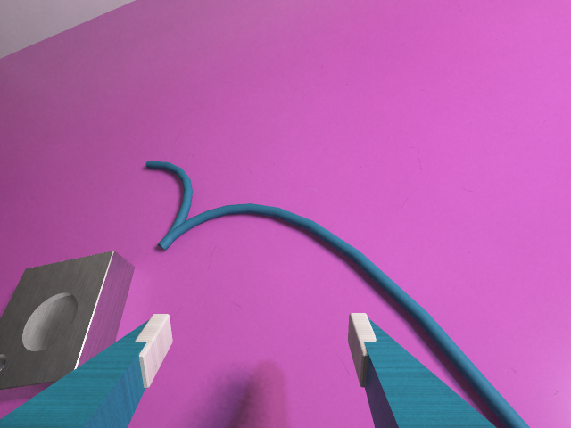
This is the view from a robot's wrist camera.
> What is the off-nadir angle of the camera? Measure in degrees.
40
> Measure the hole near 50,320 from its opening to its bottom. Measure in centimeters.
0.4
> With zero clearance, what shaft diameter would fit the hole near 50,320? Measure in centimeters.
3.3
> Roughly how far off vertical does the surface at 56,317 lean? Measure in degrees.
90
